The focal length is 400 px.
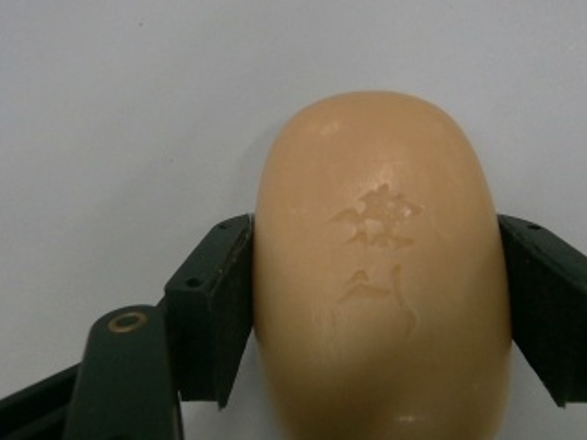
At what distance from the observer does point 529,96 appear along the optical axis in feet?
0.382

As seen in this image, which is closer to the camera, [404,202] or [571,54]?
[404,202]

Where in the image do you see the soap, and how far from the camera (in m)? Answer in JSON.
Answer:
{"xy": [382, 275], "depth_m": 0.068}

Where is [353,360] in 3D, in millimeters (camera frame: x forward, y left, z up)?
(67, -10, -24)

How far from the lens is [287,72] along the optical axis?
12.9cm

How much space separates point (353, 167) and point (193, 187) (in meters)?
0.062

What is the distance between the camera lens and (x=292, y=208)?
3.02 inches

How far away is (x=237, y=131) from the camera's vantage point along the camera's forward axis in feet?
0.411

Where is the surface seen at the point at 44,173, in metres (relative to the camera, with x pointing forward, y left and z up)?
(0.129, 0.076, 0.014)

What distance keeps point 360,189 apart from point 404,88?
0.064m

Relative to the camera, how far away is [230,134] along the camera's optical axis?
0.125 meters

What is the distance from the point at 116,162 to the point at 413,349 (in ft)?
0.341

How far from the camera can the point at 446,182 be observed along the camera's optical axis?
7.4 cm

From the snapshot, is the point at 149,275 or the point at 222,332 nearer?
the point at 222,332

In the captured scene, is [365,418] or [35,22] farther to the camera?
[35,22]

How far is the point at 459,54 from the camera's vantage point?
0.123m

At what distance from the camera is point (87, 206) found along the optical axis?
125mm

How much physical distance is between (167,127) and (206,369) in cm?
8.4
